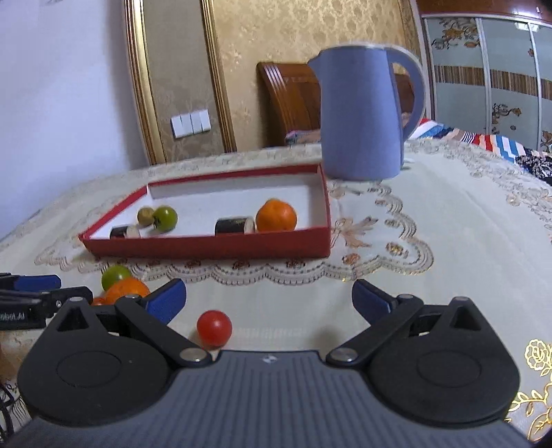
ok so the point at [72, 282] and the point at [313, 111], which one is further away from the camera in this shot
Tell me briefly. Answer: The point at [313, 111] lies farther out.
What distance is the point at [223, 294] from the camera at? Tell me briefly. Answer: 8.5 inches, roughly.
Along the viewing direction, how far away is the point at [417, 207]? Tell me briefly. Answer: It's about 11.7 inches away.
Estimate the distance from the camera to the point at [228, 39]. Tell me briefly. Answer: 41.2 inches.
Which is closer to the camera if you compare the point at [477, 227] and the point at [93, 402]? Tell me briefly. Answer: The closer one is the point at [93, 402].
